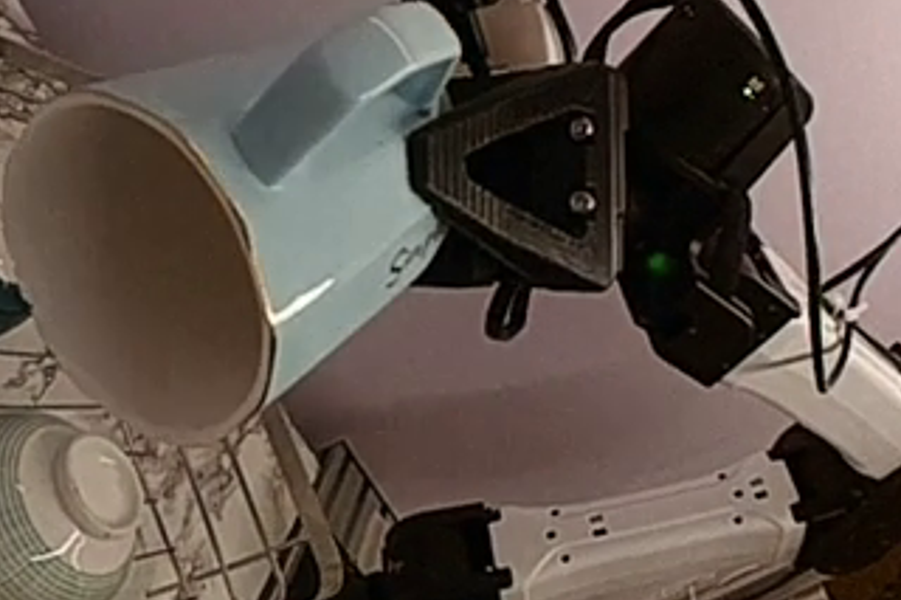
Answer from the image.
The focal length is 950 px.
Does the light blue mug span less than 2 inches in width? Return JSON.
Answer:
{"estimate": false}
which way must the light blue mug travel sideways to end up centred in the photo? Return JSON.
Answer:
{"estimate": "right"}
